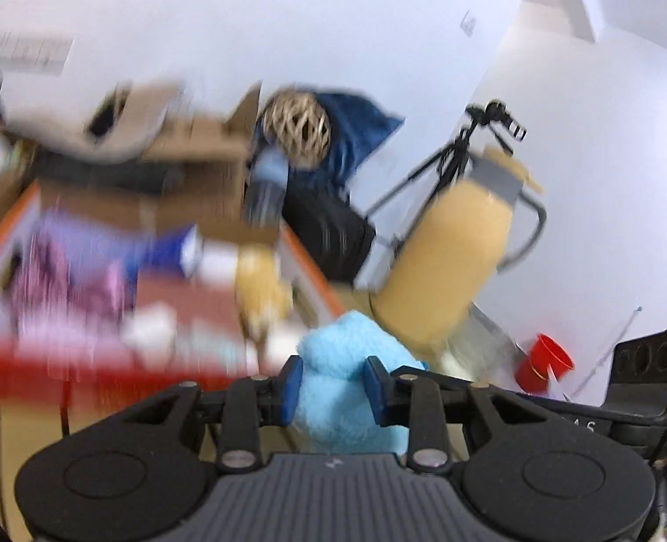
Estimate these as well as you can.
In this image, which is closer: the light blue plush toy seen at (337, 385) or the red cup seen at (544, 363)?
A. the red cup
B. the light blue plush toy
B. the light blue plush toy

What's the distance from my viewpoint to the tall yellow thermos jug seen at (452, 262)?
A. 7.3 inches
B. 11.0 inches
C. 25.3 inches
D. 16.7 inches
D. 16.7 inches

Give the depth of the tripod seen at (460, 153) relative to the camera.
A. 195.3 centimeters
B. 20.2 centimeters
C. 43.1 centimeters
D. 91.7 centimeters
D. 91.7 centimeters

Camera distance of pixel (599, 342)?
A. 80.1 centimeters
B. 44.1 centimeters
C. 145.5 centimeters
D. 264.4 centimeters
C. 145.5 centimeters

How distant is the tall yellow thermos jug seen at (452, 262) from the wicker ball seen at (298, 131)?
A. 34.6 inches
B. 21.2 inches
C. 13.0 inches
B. 21.2 inches

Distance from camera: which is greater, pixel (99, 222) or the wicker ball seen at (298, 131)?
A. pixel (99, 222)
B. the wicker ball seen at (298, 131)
B. the wicker ball seen at (298, 131)

